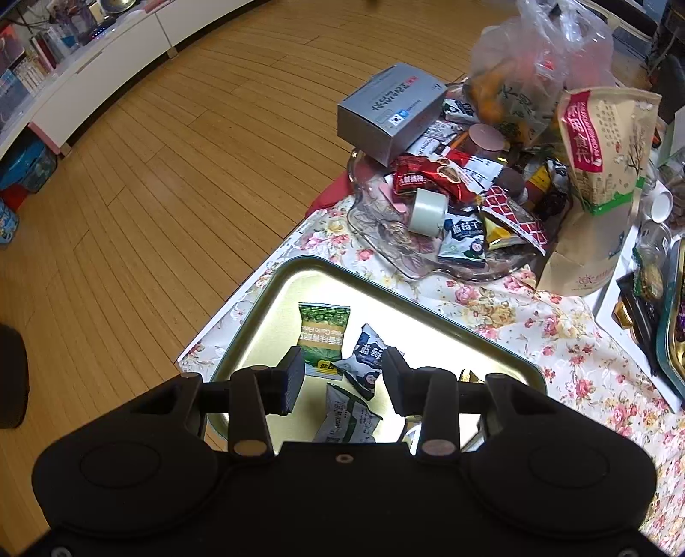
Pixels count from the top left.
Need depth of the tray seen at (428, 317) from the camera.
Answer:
The camera is separated from the tray seen at (428, 317) by 29.7 centimetres.
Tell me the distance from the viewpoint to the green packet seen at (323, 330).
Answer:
The camera is separated from the green packet seen at (323, 330) by 30.2 centimetres.
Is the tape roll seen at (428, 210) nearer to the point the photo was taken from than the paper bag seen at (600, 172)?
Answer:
No.
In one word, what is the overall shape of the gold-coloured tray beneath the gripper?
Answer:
Rectangular
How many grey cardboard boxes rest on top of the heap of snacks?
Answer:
There is one grey box on top of the heap of snacks.
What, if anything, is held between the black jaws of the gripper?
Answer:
Nothing appears to be held
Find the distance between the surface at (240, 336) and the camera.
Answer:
From the viewpoint of this photo, the surface at (240, 336) is 29.9 centimetres away.
